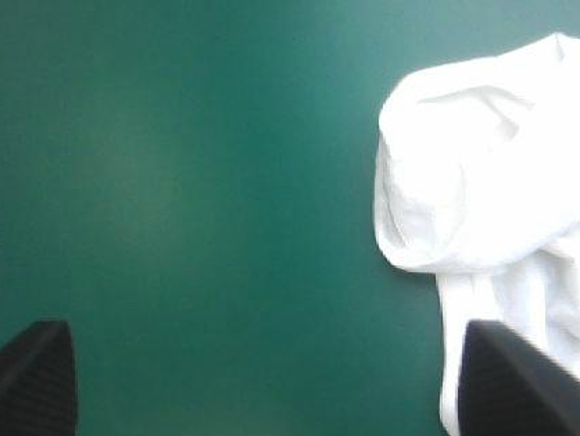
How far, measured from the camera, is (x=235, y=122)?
430mm

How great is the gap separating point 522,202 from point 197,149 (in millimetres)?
197

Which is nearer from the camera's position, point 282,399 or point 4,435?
point 4,435

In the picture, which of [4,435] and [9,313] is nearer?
[4,435]

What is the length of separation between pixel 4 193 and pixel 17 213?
0.75 inches

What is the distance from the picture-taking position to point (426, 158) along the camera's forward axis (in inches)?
14.43

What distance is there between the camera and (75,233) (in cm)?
44.2

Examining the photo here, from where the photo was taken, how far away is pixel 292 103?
1.384 ft

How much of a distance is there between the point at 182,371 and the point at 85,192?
138mm

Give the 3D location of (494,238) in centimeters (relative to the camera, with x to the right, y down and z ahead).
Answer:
(10.2, 1.0, 34.8)

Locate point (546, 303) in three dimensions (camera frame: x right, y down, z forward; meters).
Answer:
(0.124, 0.041, 0.342)

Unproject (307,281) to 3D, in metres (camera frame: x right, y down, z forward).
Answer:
(0.010, 0.036, 0.389)

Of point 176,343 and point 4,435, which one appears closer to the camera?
point 4,435

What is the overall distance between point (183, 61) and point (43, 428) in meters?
0.377

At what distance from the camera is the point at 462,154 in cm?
37.0

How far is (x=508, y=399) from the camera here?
3.98 inches

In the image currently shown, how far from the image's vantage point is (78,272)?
1.427 ft

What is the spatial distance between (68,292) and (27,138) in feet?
0.394

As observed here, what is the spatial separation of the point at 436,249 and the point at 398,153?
5.4 cm

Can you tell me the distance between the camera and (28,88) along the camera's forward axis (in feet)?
1.596

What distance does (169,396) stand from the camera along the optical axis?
1.300 feet
